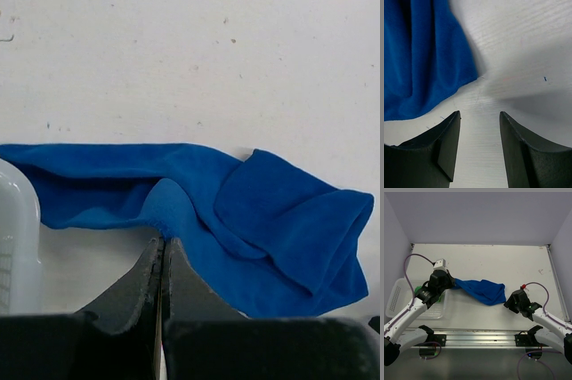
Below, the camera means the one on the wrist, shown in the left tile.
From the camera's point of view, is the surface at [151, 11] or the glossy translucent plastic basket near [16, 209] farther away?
the surface at [151, 11]
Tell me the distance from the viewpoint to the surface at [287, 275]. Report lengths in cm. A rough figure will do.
approximately 36 cm
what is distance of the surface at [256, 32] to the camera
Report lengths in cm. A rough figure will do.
approximately 45 cm
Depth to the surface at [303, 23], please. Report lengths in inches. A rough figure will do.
approximately 19 in
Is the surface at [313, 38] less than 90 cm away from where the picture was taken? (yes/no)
yes
